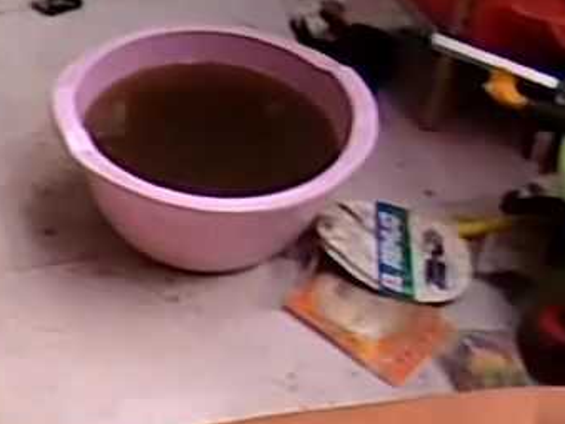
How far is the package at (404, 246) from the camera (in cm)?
134.9
